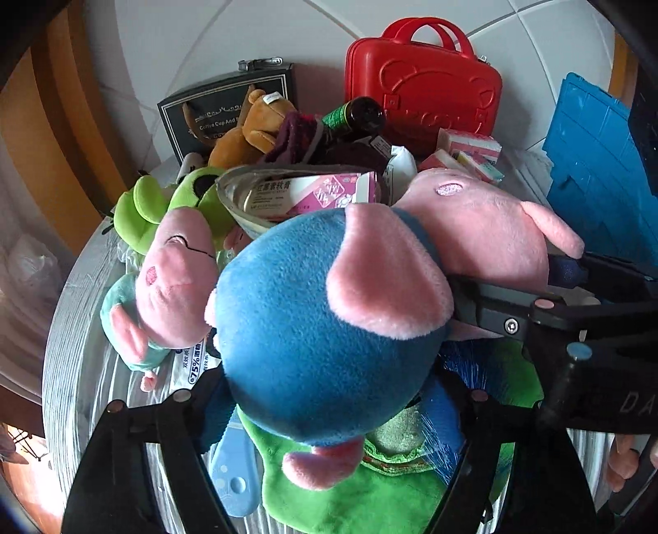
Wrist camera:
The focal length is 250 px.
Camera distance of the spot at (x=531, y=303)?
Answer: 6.6 cm.
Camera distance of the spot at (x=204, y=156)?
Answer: 43.6 cm.
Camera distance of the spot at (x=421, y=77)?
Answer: 28.8 cm.
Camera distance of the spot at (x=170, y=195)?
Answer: 24.5 cm.
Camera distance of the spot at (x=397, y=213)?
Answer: 9.7 cm.
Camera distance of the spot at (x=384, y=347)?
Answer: 7.7 cm.
